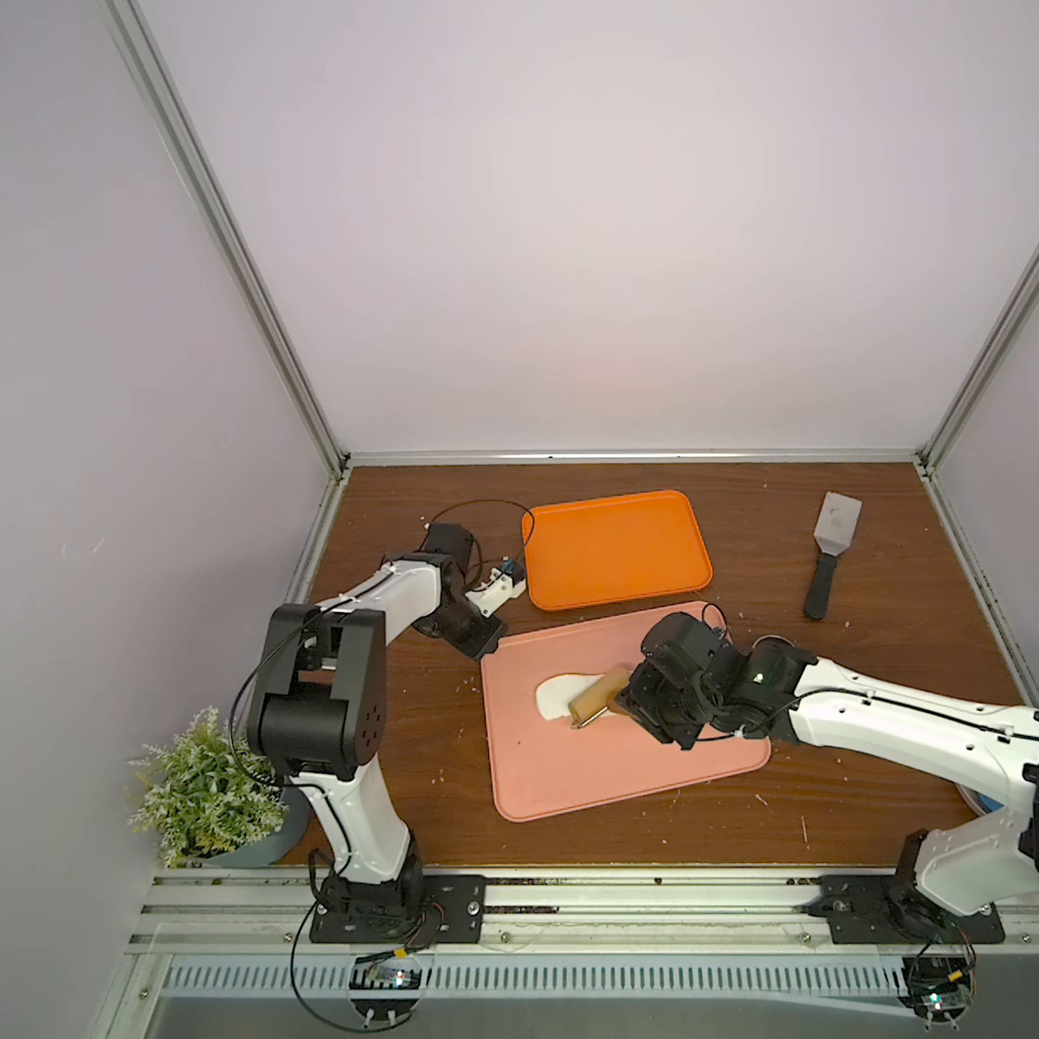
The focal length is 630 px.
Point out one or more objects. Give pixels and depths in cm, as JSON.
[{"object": "black handled metal spatula", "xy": [835, 526], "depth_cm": 112.4}, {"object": "small green potted plant", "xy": [212, 795], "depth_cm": 66.9}, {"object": "aluminium base rail", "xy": [525, 913], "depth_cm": 75.9}, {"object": "orange plastic tray", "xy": [621, 550], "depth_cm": 112.9}]
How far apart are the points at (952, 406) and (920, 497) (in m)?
0.176
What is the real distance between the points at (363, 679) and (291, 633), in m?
0.075
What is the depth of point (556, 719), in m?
0.891
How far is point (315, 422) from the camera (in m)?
1.173
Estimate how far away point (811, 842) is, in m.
0.796
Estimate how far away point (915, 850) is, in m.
0.663
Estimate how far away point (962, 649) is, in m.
0.984
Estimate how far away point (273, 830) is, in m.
0.696
